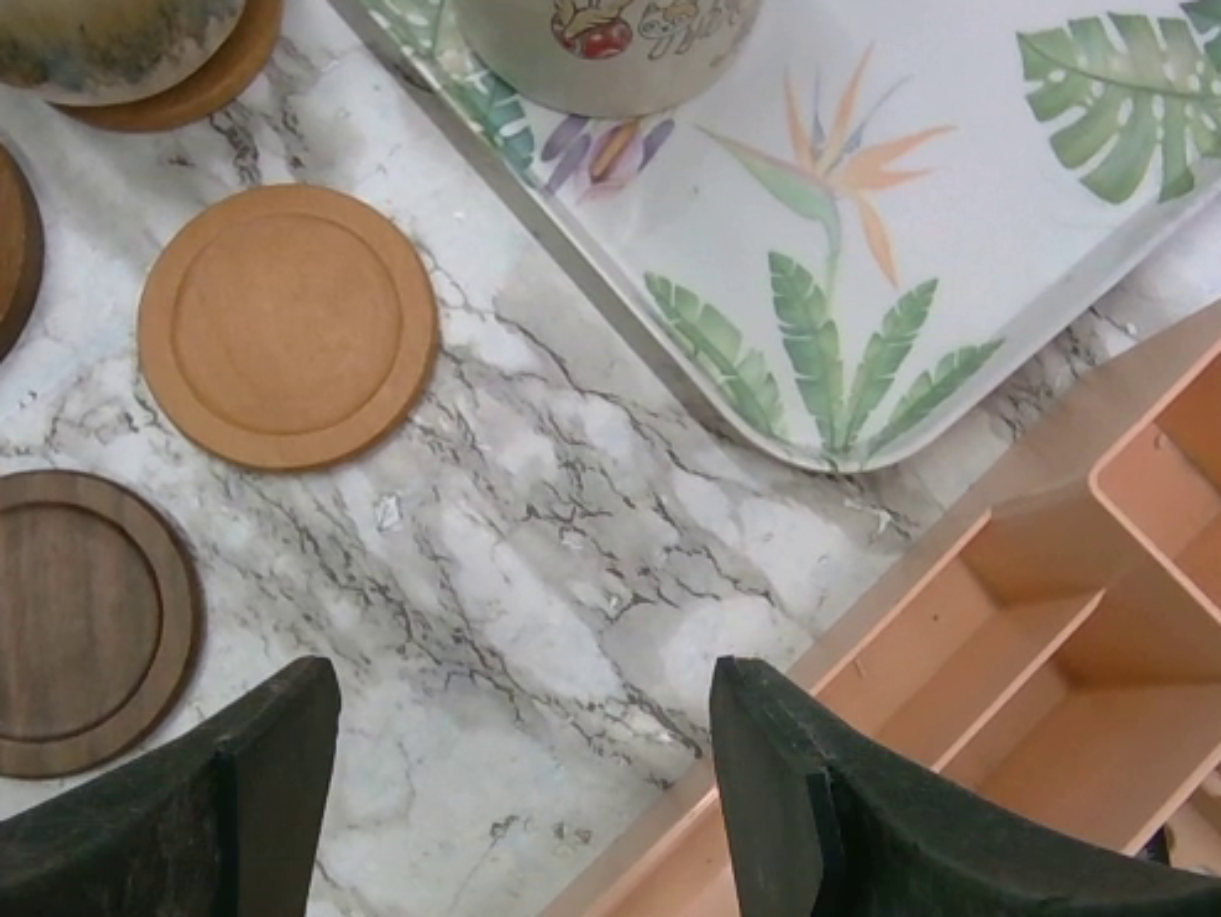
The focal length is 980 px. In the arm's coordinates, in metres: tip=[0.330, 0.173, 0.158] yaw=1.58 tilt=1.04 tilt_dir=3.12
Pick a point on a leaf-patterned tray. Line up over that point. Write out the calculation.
Leaf-patterned tray: at (940, 149)
Spot straight below the gripper: (513, 692)
Error right in the picture ≈ 0.138 m
Error up in the picture ≈ 0.173 m
Picture right, in the arm's axes = (cos(yaw), sin(yaw)) = (cos(1.58), sin(1.58)) = (-0.009, 1.000)
Picture up, in the arm's axes = (-sin(yaw), cos(yaw)) = (-1.000, -0.009)
Move = error right × picture right + error up × picture up = 0.138 × (-0.009, 1.000) + 0.173 × (-1.000, -0.009) = (-0.174, 0.136) m
New position = tip + move = (0.330, 0.173) + (-0.174, 0.136) = (0.156, 0.309) m
Distance to move = √((-0.174)² + 0.136²) = 0.221 m
Lined up before the move (within 0.02 m)? 0.221 ≥ 0.02, so no
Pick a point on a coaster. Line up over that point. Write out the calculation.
Coaster: at (285, 305)
Spot straight below the gripper: (513, 692)
Error right in the picture ≈ -0.069 m
Error up in the picture ≈ 0.117 m
Picture right, in the arm's axes = (cos(yaw), sin(yaw)) = (cos(1.58), sin(1.58)) = (-0.009, 1.000)
Picture up, in the arm's axes = (-sin(yaw), cos(yaw)) = (-1.000, -0.009)
Move = error right × picture right + error up × picture up = -0.069 × (-0.009, 1.000) + 0.117 × (-1.000, -0.009) = (-0.116, -0.070) m
New position = tip + move = (0.330, 0.173) + (-0.116, -0.070) = (0.214, 0.103) m
Distance to move = √((-0.116)² + (-0.070)²) = 0.135 m
Lined up before the move (within 0.02 m)? 0.135 ≥ 0.02, so no
